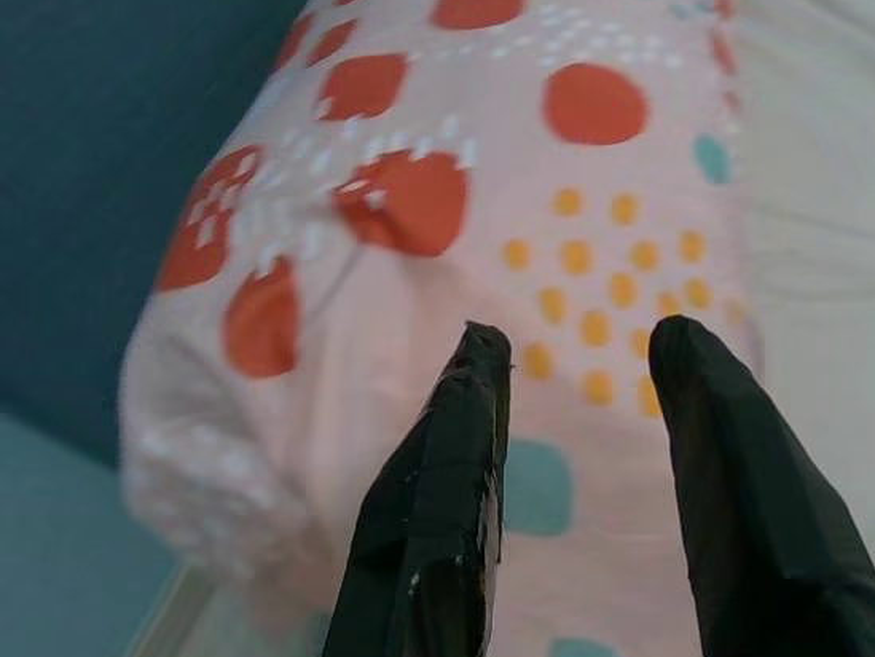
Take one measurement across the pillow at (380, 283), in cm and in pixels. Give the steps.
Actual span ≈ 28.9 cm
Edges: (156, 283), (743, 283)
Apparent span = 743 − 156 = 587 px
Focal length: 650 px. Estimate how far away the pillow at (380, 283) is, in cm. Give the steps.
Depth = focal length × actual span / apparent span = 650 × 28.9 / 587 = 32.0 cm
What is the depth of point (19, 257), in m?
0.42
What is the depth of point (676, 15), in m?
0.39
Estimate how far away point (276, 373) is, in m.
0.29
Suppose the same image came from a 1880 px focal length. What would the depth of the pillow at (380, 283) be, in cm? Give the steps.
Depth = focal length × actual span / apparent span = 1880 × 28.9 / 587 = 92.6 cm
